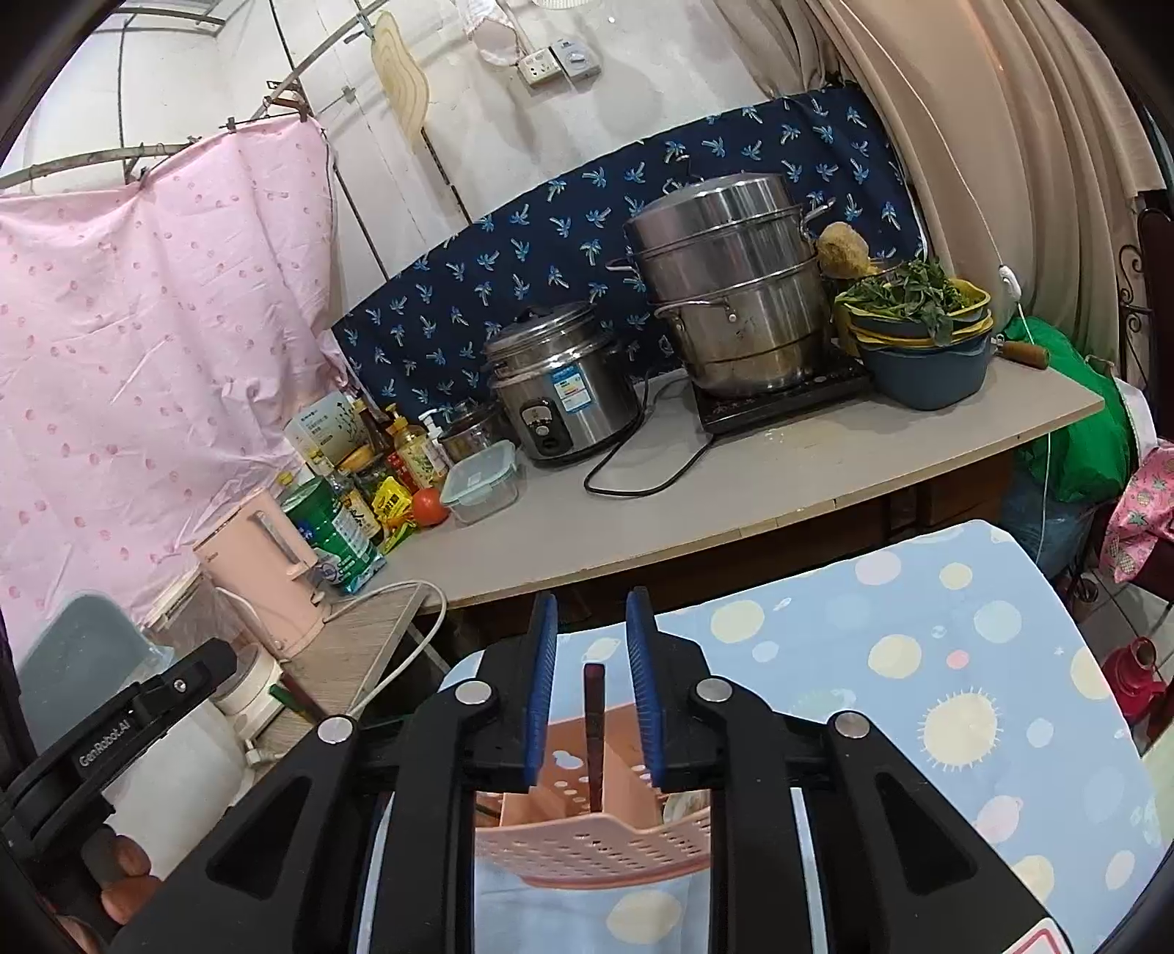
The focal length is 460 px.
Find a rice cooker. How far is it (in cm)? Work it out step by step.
Location: (564, 389)
Edge pixels: (505, 410), (620, 350)
Apparent size = √((620 − 505)² + (410 − 350)²) = 130 px
Real size ≈ 23.5 cm
Depth = focal length × real size ÷ apparent size = 460 × 23.5 ÷ 130 = 83.2 cm
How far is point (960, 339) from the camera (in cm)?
40.7
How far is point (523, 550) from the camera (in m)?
0.648
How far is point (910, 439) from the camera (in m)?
0.473
